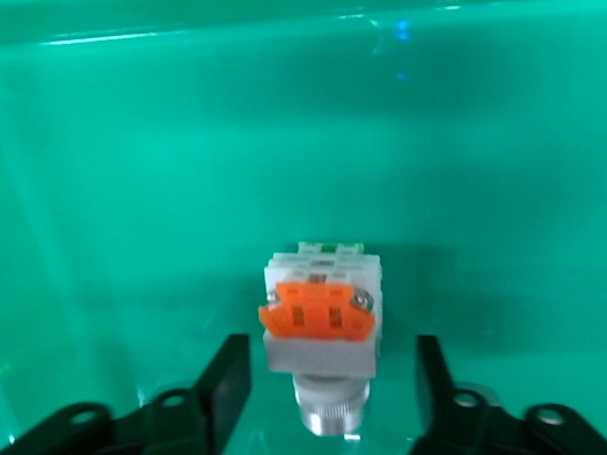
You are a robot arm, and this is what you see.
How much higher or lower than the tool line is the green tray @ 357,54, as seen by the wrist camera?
up by 10.4 cm

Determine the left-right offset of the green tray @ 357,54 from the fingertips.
right by 0.9 cm

